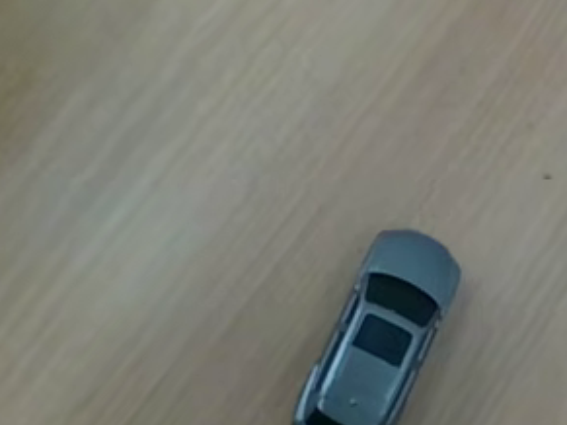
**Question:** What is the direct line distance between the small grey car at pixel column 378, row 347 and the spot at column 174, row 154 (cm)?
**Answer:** 9.1

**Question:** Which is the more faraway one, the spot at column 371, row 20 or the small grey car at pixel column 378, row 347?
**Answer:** spot at column 371, row 20

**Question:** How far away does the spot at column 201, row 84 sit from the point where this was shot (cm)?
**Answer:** 24.8

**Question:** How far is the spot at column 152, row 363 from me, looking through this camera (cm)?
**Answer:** 21.3

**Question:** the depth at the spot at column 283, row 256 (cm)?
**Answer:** 22.4

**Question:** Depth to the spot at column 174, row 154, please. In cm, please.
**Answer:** 23.8

